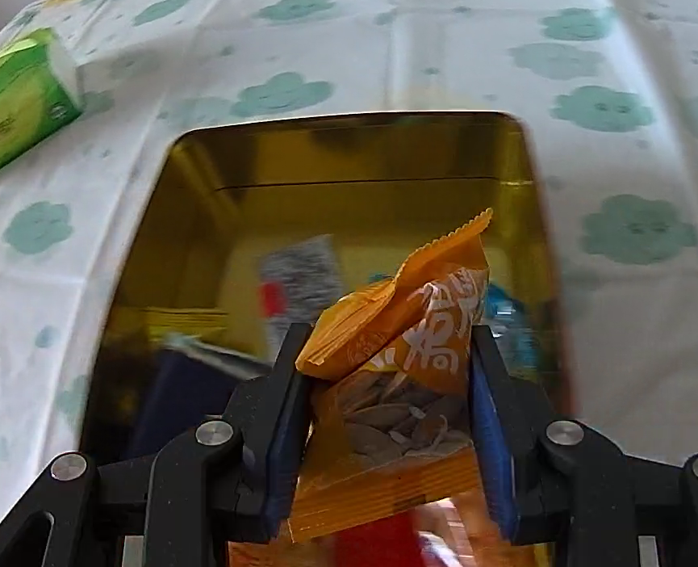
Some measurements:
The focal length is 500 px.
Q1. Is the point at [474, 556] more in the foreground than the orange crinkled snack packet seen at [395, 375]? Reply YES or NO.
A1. NO

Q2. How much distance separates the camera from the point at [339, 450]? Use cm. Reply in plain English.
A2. Roughly 10.6 centimetres.

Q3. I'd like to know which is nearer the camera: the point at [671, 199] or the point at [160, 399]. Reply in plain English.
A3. It looks like the point at [160, 399] is nearer.

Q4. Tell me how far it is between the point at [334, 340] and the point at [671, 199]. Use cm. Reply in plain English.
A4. I'd say 22.4 centimetres.

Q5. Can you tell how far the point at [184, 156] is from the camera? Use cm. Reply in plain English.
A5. It's about 23.9 centimetres away.

